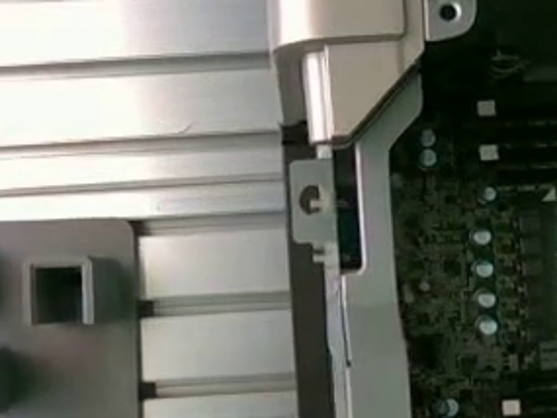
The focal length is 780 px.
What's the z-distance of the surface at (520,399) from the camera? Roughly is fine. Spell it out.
Thirty-five centimetres.
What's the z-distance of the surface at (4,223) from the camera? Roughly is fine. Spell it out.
Thirty-eight centimetres.
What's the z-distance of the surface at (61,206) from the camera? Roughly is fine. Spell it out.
Thirty-nine centimetres.
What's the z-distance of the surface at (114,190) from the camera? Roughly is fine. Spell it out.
Thirty-nine centimetres.
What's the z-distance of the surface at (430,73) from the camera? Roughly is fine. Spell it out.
Thirty-four centimetres.
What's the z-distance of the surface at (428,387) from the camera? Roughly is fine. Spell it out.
Thirty-five centimetres.
